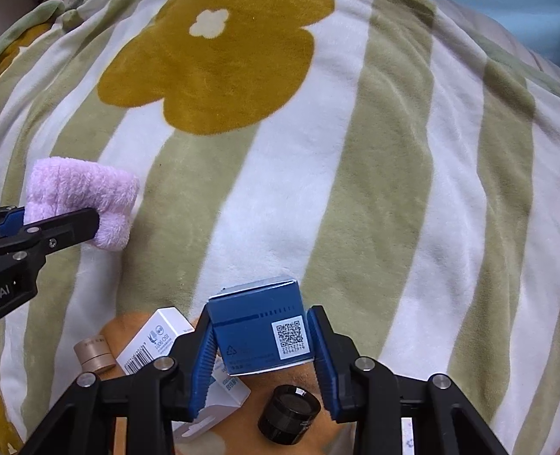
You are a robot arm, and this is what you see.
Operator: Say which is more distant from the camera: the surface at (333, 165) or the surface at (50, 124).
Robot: the surface at (50, 124)
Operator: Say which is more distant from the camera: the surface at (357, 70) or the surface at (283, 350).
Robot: the surface at (357, 70)
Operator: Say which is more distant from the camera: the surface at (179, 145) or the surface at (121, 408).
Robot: the surface at (179, 145)
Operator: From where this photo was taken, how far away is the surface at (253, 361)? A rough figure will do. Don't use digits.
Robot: ninety-nine millimetres
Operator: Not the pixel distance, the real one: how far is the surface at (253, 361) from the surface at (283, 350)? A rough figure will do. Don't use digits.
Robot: thirteen millimetres
